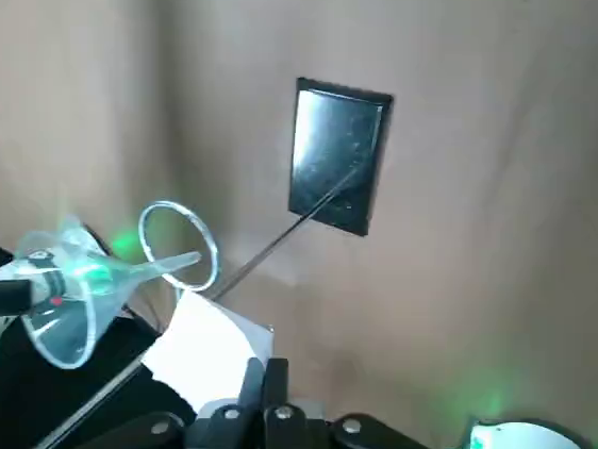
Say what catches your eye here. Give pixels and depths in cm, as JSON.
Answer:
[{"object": "filter paper", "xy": [211, 350], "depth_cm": 16.9}]

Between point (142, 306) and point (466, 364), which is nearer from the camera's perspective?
point (466, 364)

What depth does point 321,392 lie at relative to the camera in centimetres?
84.9

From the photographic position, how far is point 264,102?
61.0cm

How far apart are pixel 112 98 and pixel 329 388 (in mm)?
705

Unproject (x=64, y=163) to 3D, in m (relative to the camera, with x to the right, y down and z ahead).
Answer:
(-0.541, -0.141, 0.939)

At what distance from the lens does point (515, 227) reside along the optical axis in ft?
1.684

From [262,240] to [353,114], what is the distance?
29.8 centimetres

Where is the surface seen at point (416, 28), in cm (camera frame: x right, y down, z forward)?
(13.3, -22.3, 47.1)

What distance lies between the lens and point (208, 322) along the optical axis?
6.86 inches

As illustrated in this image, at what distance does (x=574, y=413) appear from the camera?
1.927 ft

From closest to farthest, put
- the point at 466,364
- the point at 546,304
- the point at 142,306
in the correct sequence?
the point at 546,304 → the point at 466,364 → the point at 142,306

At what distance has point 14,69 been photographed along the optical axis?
875mm

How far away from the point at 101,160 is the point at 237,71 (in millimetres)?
423

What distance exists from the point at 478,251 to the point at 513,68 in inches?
9.04

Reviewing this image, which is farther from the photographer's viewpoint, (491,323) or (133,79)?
(133,79)

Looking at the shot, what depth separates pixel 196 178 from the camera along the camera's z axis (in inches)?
29.43

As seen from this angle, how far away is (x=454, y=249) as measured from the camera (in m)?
0.565
